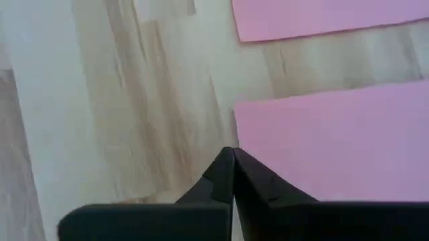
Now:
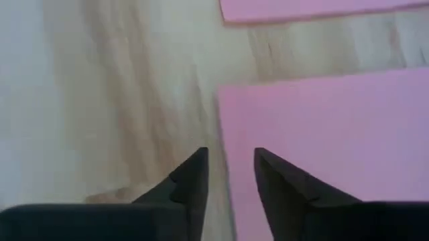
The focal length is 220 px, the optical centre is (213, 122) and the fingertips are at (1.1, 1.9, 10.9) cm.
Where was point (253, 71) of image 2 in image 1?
[268, 87]
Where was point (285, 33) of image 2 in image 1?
[300, 49]
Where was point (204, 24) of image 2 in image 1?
[221, 44]
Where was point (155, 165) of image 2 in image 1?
[175, 174]
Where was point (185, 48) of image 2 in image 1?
[204, 67]
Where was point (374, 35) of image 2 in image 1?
[389, 48]
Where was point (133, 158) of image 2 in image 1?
[156, 167]
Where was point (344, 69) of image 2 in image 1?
[356, 83]
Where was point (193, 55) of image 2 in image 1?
[210, 74]
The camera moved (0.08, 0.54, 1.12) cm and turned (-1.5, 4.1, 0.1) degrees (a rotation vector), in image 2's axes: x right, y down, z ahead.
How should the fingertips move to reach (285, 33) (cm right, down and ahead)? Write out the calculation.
Match in image 1: (300, 49)
Lens distortion: small, but the shift is too small to rely on once the turn is undone
Depth ≈ 16.7 cm
Right of the camera = (x − centre x) × depth ÷ focal length = (285 − 213) × 16.7 ÷ 220 = 5.5 cm
Down from the camera = (y − centre y) × depth ÷ focal length = (33 − 122) × 16.7 ÷ 220 = -6.8 cm
Offset = (right, down, depth) − fingertips = (5.5, -6.8, 16.7) − (1.1, 1.9, 10.9) = (4.4, -8.7, 5.8) cm
Would the fingertips close on that exact spot? no
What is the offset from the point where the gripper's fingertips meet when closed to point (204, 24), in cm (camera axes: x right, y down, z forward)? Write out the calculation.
Match in image 1: (221, 44)
Lens distortion: small
With the camera's turn undone = (221, 44) rotated by (1.5, -4.1, -0.1) degrees = (205, 37)
Parallax in y = 37 − 24 = 13 px
Pixels from centre = 37 − 122 = -85 px
Depth = (focal length × move down − pixels from centre × move ahead) ÷ parallax = (220 × 0.54 − (-85) × 1.12) ÷ 13 = (118.8 − (-95.2)) ÷ 13 = 214 ÷ 13 = 16.5 cm
Right of the camera = (x − centre x) × depth ÷ focal length = (204 − 213) × 16.5 ÷ 220 = -0.7 cm
Down from the camera = (y − centre y) × depth ÷ focal length = (24 − 122) × 16.5 ÷ 220 = -7.3 cm
Offset = (right, down, depth) − fingertips = (-0.7, -7.3, 16.5) − (1.1, 1.9, 10.9) = (-1.8, -9.2, 5.6) cm
Would the fingertips close on that exact spot? no
